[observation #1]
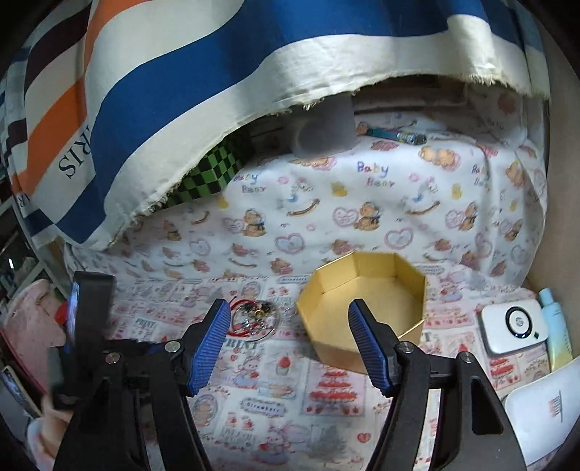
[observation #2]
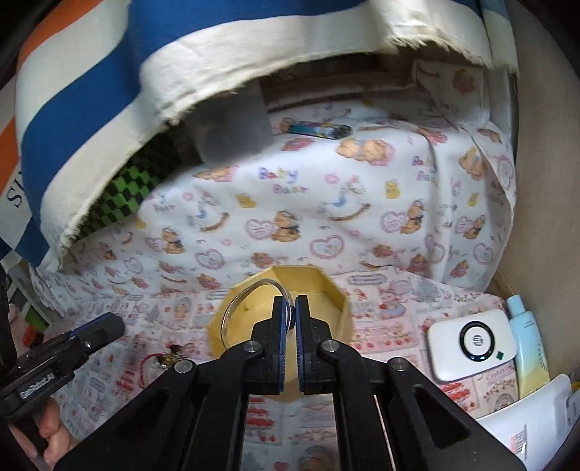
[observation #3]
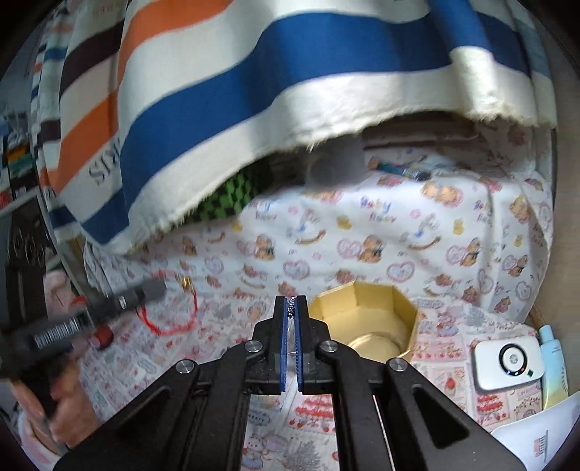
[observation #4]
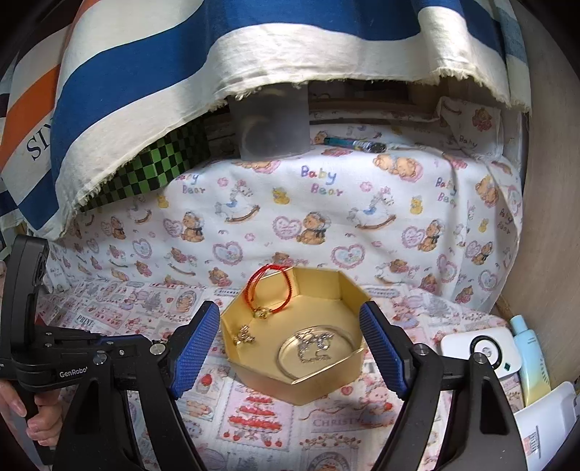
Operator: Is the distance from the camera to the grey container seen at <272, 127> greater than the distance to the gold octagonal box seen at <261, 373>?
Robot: Yep.
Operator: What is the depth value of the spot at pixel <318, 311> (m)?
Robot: 0.215
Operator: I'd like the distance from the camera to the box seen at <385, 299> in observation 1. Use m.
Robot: 0.218
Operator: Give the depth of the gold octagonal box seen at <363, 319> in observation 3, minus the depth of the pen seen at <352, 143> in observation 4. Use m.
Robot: 0.041
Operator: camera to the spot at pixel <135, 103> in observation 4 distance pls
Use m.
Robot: 0.126
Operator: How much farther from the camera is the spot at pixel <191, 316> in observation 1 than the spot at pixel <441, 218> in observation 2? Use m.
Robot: 0.103
